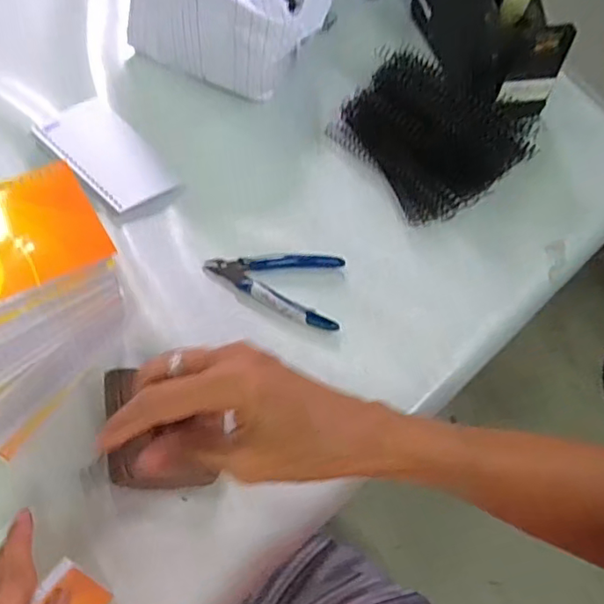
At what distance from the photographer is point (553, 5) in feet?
2.903

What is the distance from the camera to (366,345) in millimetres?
465

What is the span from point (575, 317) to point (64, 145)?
1413 millimetres

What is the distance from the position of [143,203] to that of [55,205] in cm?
18.3

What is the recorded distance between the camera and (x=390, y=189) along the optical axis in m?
0.557

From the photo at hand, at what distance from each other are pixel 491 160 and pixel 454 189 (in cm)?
4.7

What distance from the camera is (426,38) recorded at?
699 mm

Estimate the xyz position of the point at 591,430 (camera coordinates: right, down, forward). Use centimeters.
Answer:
(72.8, 33.5, 149.2)

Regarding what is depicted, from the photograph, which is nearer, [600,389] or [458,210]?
[458,210]

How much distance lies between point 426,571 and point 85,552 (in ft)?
3.585

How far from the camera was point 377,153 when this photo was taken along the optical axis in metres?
0.577

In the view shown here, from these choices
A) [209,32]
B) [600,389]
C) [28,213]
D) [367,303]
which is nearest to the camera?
[28,213]

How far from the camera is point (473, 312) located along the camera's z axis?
500 millimetres

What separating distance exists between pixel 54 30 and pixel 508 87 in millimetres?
498

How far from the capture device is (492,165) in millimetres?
569

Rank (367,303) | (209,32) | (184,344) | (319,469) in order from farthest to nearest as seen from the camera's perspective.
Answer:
1. (209,32)
2. (367,303)
3. (184,344)
4. (319,469)

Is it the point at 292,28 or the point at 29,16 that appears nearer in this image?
the point at 292,28

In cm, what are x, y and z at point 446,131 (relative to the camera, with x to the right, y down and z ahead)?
(13.8, -16.6, 58.8)

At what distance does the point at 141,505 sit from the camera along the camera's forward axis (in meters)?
0.366

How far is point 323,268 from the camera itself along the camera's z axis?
0.492m

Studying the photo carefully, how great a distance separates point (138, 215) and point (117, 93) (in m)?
0.185

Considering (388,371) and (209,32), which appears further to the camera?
(209,32)

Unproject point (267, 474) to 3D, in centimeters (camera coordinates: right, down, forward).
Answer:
(-1.6, 8.1, 25.1)
